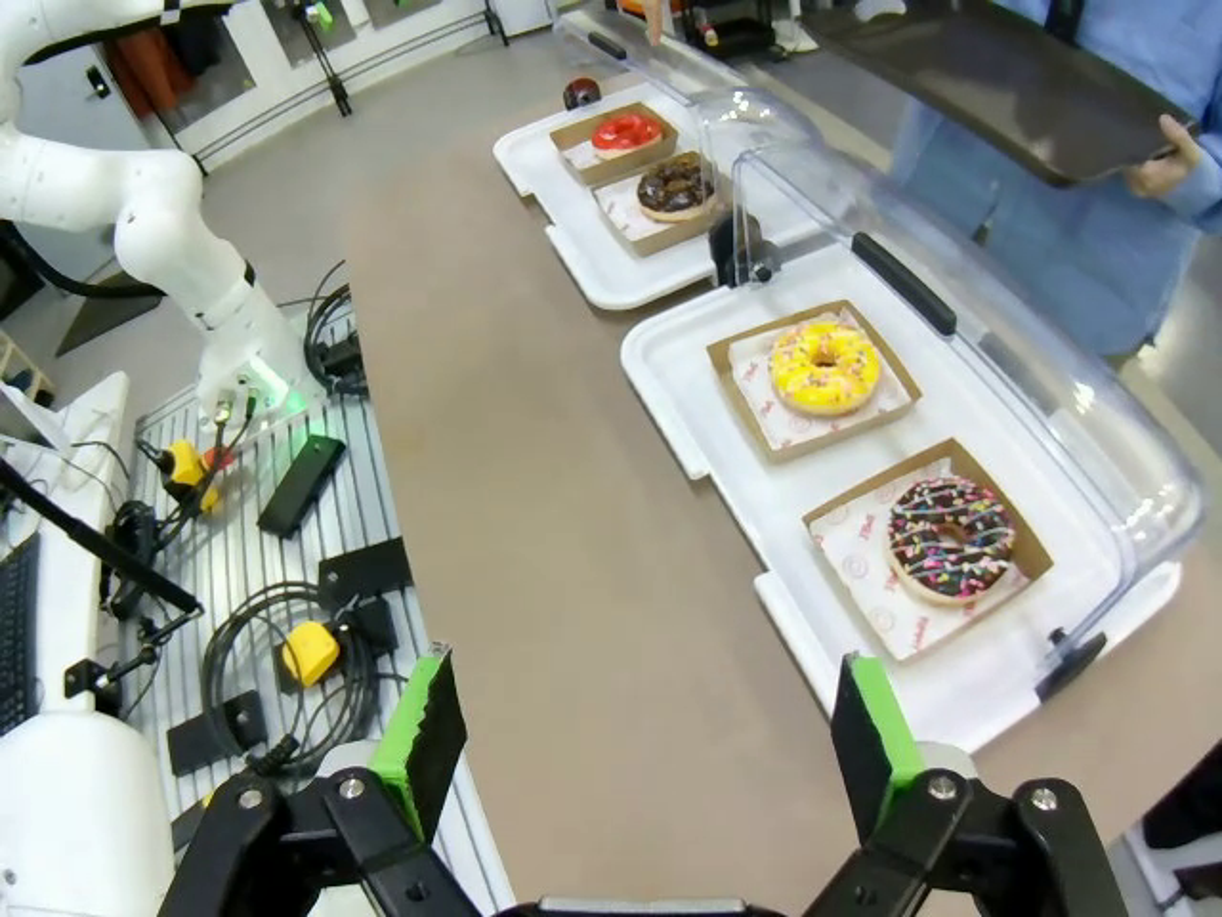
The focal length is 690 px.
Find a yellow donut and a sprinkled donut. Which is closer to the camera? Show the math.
Yellow donut: pixel (825, 363), depth ≈ 56.1 cm
Sprinkled donut: pixel (948, 530), depth ≈ 43.7 cm
Comparison: 43.7 < 56.1
Closer: sprinkled donut
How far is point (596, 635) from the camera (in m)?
0.499
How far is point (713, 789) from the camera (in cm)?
42.0
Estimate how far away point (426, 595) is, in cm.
54.8
